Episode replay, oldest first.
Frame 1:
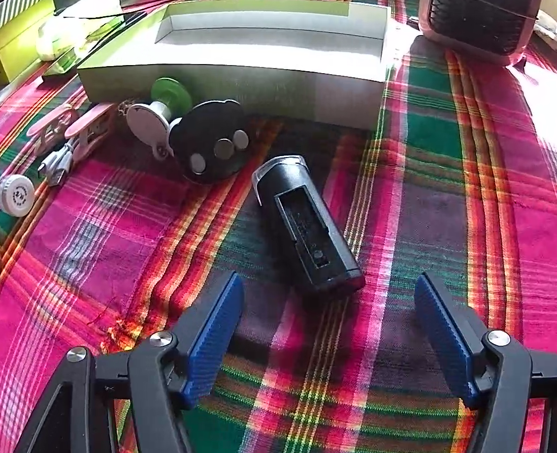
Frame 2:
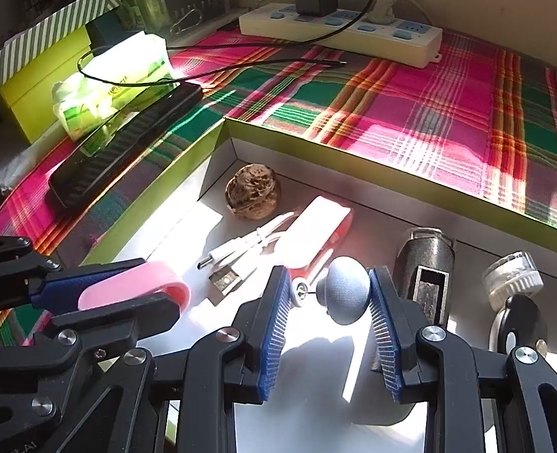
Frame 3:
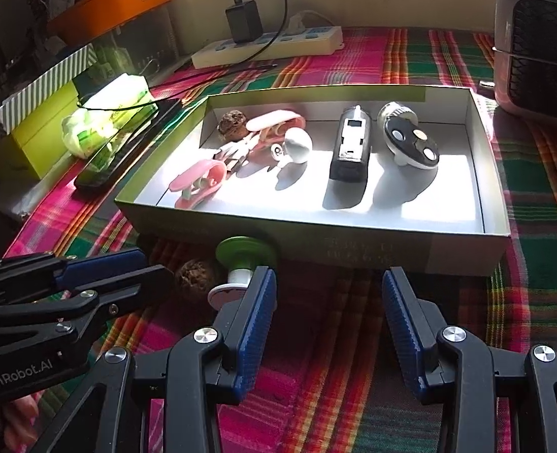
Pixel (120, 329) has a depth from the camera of 17.8 cm.
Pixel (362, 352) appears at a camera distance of 13.5 cm.
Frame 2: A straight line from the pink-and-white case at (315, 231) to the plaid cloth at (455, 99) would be 19.2 cm long.
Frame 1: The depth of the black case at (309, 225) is 12.1 cm.
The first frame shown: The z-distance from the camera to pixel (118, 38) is 22.9 cm.
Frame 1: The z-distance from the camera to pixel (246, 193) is 15.9 cm.
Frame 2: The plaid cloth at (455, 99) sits 22.1 cm from the camera.
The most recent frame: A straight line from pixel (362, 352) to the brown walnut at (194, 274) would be 9.4 cm long.
